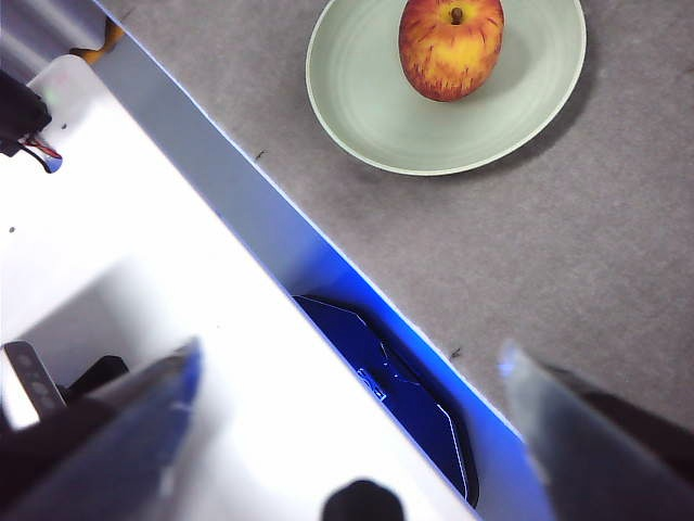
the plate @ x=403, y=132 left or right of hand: right
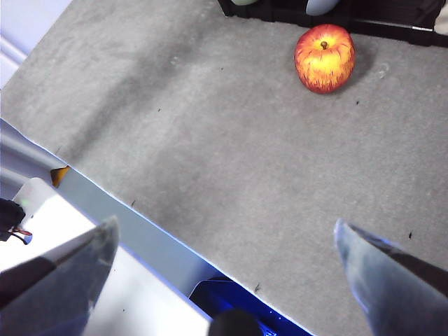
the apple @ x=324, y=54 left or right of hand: right
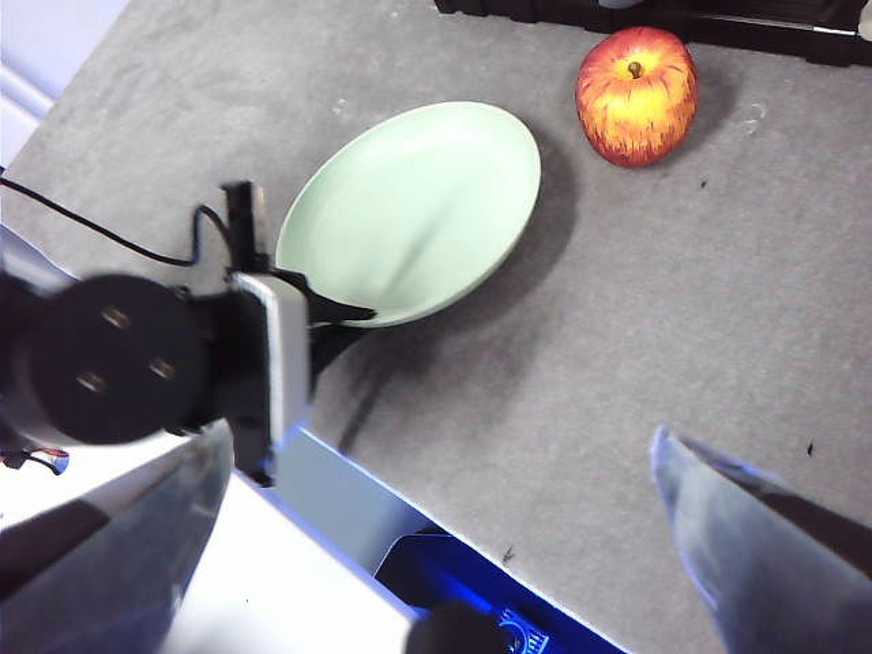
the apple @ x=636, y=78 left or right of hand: right
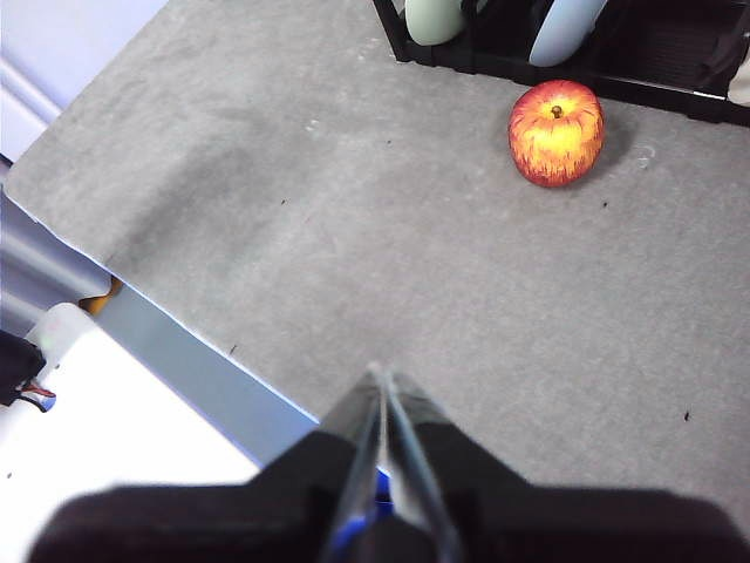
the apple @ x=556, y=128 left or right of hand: right
